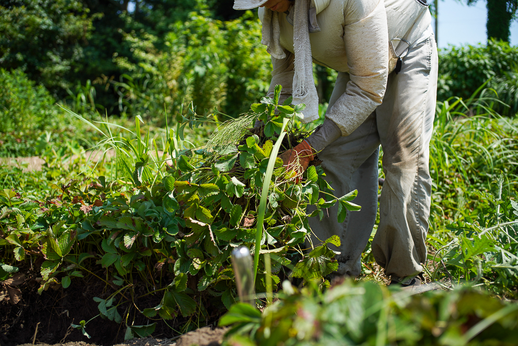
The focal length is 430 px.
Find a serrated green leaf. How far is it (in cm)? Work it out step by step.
Position in the image: (240, 315)
Endpoints: (219, 318), (260, 311)
Span in pixels = √((260 - 219)² + (318 - 311)²) = 42 px
Actual span ≈ 8.5 cm
Depth = focal length × actual span / span in pixels = 430 × 8.5 / 42 = 87.0 cm
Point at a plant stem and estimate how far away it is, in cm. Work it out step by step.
Position in the image: (264, 198)
Endpoints: (254, 284), (285, 118)
Span in pixels = √((285 - 254)² + (284 - 118)²) = 169 px
Actual span ≈ 49.7 cm
Depth = focal length × actual span / span in pixels = 430 × 49.7 / 169 = 126.5 cm
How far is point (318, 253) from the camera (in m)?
1.516
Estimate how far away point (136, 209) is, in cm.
173.1
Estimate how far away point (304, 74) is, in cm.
179.6
